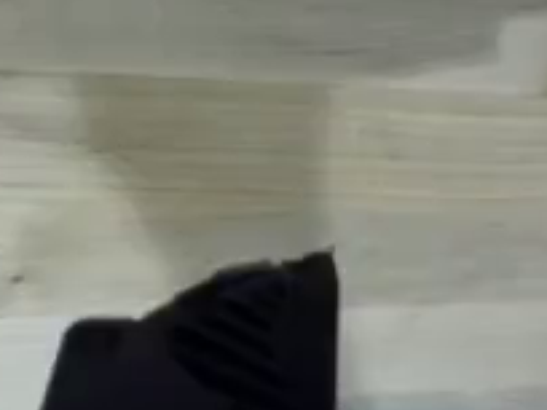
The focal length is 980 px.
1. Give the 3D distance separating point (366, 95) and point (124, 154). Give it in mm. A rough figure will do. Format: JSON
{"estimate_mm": 82}
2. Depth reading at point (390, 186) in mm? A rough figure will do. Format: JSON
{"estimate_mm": 349}
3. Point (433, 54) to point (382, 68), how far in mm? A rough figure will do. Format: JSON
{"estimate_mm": 18}
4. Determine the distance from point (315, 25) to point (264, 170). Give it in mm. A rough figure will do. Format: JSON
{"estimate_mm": 54}
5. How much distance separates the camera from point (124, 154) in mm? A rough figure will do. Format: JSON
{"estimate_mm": 320}
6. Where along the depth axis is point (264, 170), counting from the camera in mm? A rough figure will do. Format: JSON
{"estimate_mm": 334}
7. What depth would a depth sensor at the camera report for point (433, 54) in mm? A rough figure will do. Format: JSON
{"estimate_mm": 326}
